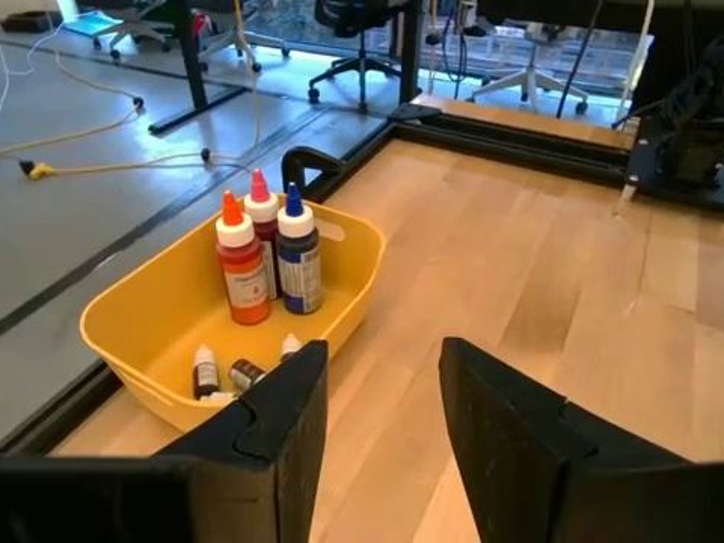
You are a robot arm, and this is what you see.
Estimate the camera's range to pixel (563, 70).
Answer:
284 centimeters
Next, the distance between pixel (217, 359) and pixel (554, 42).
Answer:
301 centimeters
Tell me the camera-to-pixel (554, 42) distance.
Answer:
279 centimeters
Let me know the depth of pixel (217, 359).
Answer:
38 centimeters
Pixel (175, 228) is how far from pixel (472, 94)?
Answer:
187 centimeters
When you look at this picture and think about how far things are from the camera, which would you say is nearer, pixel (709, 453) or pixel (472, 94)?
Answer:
Pixel (709, 453)
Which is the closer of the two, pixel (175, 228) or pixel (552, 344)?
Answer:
Pixel (552, 344)
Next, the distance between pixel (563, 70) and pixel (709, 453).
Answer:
297 centimeters
